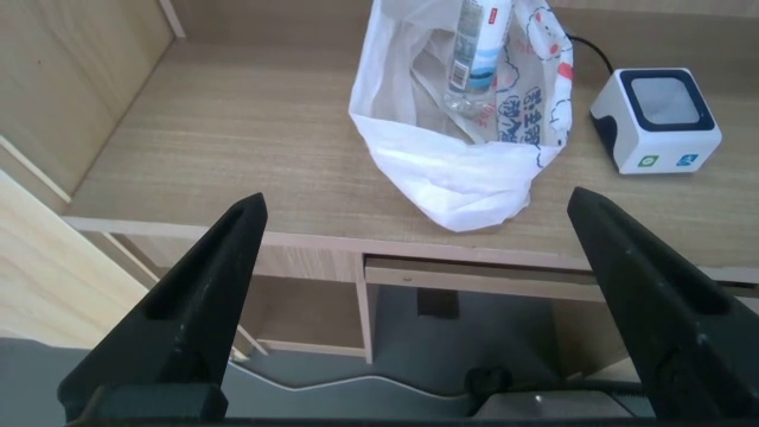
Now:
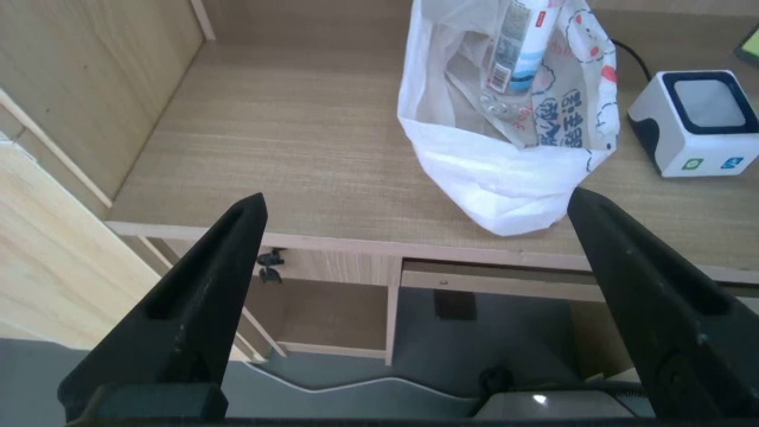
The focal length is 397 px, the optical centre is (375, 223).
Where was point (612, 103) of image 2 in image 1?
[566, 100]
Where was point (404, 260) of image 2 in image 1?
[366, 256]
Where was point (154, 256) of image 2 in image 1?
[120, 252]
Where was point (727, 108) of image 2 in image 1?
[682, 105]
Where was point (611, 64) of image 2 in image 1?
[567, 61]
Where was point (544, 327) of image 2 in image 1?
[526, 326]
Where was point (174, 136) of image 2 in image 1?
[138, 133]
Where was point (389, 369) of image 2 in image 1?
[370, 367]
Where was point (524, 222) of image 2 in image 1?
[477, 218]
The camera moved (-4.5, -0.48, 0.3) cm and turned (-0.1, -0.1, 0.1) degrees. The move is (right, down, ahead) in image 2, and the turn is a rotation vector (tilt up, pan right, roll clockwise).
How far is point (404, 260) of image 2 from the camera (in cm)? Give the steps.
Same point in image 1: (366, 256)
Lens distortion: small
With the camera's turn undone = (366, 256) rotated by (0.1, 0.1, -0.1) degrees = (367, 255)
Parallax in x = 367 - 404 = -37 px
Pixels from centre = 367 - 375 = -8 px
Depth = (focal length * move right - pixels from centre * move ahead) / parallax = (397 * (-4.5) - (-8) * 0.3) / (-37) = (-1786.5 - (-2.4)) / (-37) = -1784.1 / (-37) = 48.2 cm
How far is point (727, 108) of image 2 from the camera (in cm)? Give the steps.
Same point in image 1: (682, 105)
Lens distortion: small
With the camera's turn undone = (682, 105) rotated by (0.1, 0.1, -0.1) degrees = (683, 104)
Parallax in x = 683 - 727 = -44 px
Pixels from centre = 683 - 375 = 308 px
Depth = (focal length * move right - pixels from centre * move ahead) / parallax = (397 * (-4.5) - 308 * 0.3) / (-44) = (-1786.5 - 92.4) / (-44) = -1878.9 / (-44) = 42.7 cm
